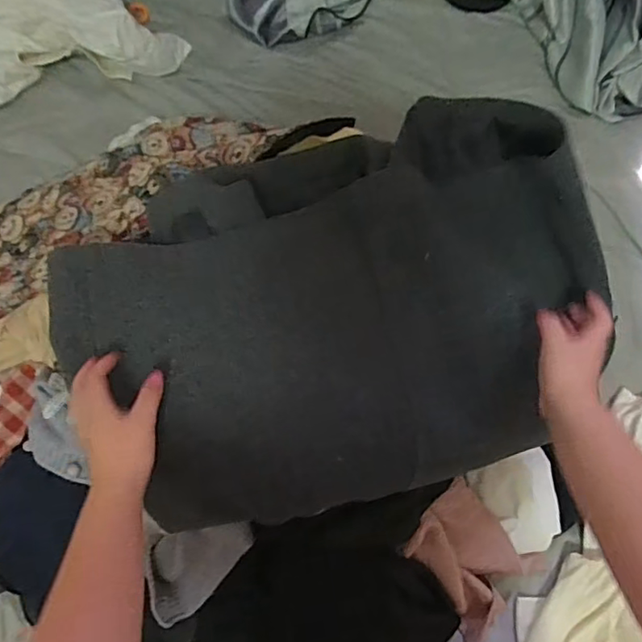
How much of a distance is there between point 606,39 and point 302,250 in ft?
2.492

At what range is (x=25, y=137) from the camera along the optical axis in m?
0.996

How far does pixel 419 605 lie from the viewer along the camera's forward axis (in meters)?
0.644

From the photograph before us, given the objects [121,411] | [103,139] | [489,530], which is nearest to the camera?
[121,411]

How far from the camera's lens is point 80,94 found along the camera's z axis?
40.09 inches

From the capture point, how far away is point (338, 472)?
1.646 ft

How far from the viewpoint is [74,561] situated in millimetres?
380

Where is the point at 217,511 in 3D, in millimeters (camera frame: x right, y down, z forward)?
(-95, 176, 481)

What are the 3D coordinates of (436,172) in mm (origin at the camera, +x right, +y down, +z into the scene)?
(125, -154, 615)

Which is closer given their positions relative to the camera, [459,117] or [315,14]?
[459,117]

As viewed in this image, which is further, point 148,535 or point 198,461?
point 148,535

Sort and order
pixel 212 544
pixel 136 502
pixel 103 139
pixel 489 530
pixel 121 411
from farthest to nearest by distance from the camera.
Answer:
pixel 103 139
pixel 489 530
pixel 212 544
pixel 121 411
pixel 136 502

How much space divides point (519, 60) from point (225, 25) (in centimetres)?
53.4

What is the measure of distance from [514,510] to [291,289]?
44.2 cm

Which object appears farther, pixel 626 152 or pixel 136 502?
pixel 626 152

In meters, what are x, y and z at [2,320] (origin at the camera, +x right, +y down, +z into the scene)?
(-0.394, 0.005, 0.692)

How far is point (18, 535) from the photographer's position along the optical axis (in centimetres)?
61.4

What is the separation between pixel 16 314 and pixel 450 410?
1.736 feet

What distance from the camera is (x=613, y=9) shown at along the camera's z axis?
99.0 cm

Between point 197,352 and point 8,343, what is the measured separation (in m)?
0.327

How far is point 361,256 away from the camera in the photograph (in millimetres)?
571

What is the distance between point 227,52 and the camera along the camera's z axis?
109.4 cm

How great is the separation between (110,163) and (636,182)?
33.21 inches
